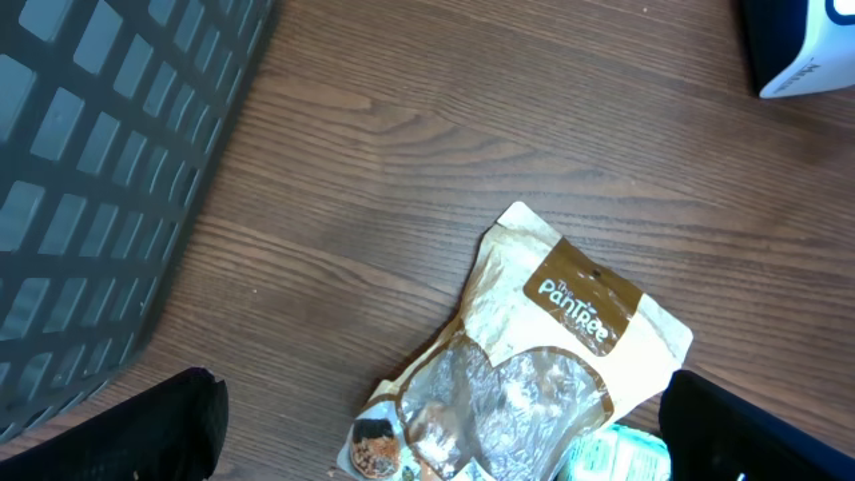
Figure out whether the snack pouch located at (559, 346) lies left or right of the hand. right
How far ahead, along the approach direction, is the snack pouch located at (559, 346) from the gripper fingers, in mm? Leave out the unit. 155
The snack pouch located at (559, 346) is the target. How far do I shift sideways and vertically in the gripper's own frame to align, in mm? right by 86 and down by 116
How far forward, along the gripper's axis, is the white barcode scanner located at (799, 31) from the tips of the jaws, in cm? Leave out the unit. 25.8
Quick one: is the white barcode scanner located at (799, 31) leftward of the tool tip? No.
